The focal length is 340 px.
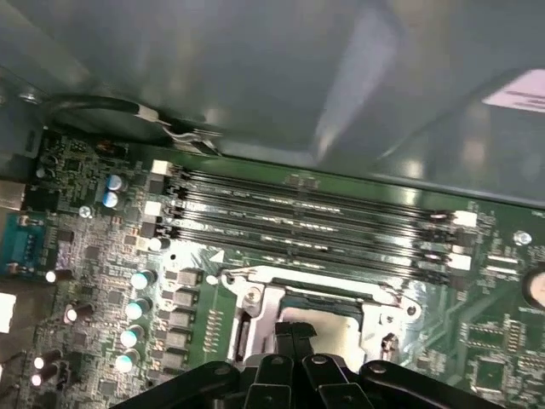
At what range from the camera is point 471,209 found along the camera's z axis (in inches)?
6.95

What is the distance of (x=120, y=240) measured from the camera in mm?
177

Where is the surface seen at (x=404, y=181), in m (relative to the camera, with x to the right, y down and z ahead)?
(0.068, -0.014, 0.171)

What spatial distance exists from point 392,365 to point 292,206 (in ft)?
0.29

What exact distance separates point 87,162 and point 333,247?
0.454ft

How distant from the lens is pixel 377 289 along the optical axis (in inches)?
6.76

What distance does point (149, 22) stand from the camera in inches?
2.98

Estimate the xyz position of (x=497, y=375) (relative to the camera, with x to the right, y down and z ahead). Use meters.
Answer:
(0.117, 0.086, 0.171)

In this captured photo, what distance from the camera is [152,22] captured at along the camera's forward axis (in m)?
0.07

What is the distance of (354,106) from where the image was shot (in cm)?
9.5

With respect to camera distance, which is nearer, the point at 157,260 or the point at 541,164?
the point at 541,164

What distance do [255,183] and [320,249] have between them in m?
0.05

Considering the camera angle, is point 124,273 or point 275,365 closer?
point 275,365

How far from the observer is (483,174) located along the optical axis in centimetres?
13.8

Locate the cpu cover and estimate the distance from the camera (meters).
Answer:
(260, 298), 0.169 meters

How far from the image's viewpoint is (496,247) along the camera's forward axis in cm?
17.5

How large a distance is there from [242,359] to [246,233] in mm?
63

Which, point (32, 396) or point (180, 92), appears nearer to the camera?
point (180, 92)
